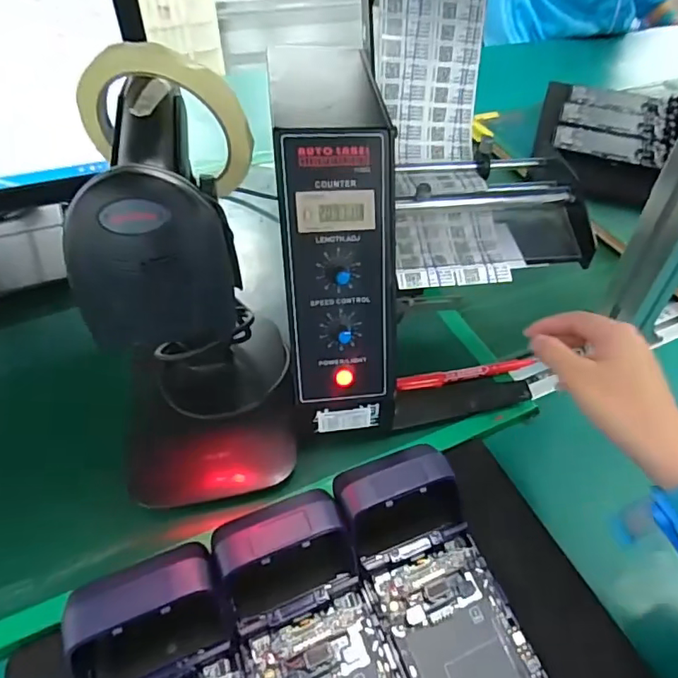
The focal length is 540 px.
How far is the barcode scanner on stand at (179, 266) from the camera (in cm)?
33.8
